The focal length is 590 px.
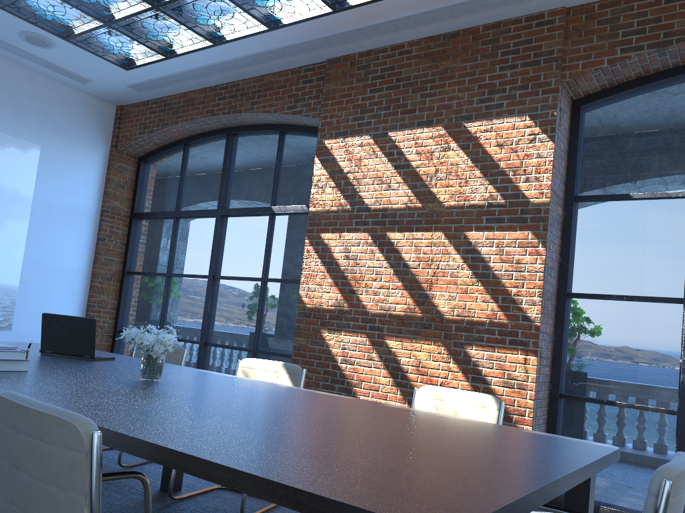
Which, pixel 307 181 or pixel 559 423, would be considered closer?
pixel 559 423

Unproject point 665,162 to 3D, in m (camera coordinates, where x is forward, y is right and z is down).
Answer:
(4.66, 2.54, -0.93)

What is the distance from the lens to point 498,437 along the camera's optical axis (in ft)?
8.11

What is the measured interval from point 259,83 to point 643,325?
4.72 metres

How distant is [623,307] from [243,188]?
15.0ft

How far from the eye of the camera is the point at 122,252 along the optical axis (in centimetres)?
839

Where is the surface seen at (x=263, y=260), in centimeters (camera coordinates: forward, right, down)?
(699, -94, -24)

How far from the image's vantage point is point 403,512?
1.25 meters

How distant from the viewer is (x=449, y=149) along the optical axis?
17.2ft

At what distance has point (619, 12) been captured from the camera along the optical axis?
15.0ft

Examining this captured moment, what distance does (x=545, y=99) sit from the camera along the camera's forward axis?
15.7 ft

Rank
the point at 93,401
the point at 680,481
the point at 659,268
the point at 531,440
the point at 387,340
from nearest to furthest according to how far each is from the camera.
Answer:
the point at 680,481 < the point at 93,401 < the point at 531,440 < the point at 659,268 < the point at 387,340

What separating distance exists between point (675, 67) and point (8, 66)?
23.5 ft

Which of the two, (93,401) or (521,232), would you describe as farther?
(521,232)

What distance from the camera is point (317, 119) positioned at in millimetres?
6273

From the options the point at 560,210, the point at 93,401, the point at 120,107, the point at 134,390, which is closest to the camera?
the point at 93,401

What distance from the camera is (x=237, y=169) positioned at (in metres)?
7.46

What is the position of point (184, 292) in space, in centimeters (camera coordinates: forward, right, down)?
(772, -206, 16)

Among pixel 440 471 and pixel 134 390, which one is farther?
pixel 134 390

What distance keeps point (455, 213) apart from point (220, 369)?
3592mm

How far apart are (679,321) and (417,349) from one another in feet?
6.64

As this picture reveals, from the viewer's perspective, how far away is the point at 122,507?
352 cm

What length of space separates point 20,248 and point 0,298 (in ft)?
2.15
